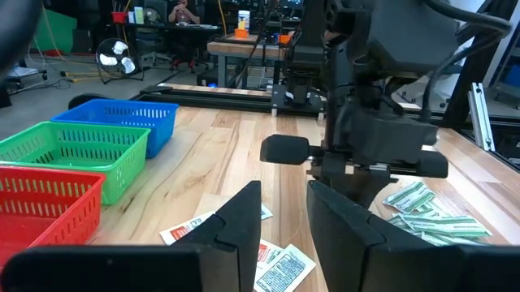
1. How far are the gripper fingertips from the green bin at [93, 148]?
1: 60.8 centimeters
2: 101.3 centimeters
3: 36.5 centimeters
4: 168.8 centimeters
3
